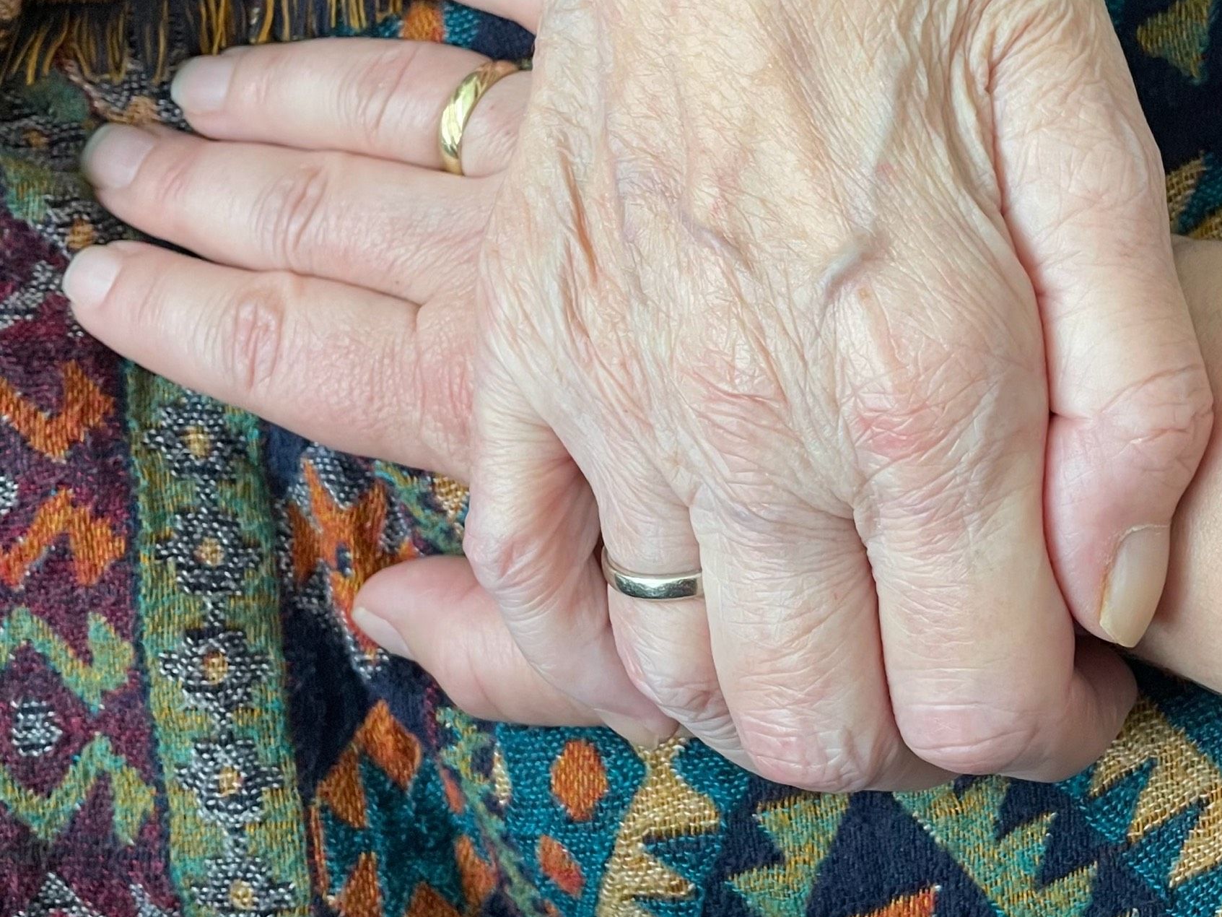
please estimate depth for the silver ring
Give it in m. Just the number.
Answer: 0.361
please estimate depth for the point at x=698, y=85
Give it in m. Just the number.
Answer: 0.335
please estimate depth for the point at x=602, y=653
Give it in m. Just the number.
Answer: 0.380
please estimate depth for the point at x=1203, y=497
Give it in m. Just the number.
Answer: 0.342
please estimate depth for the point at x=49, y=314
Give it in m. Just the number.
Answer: 0.439
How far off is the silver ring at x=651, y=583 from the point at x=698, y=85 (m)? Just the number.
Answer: 0.087
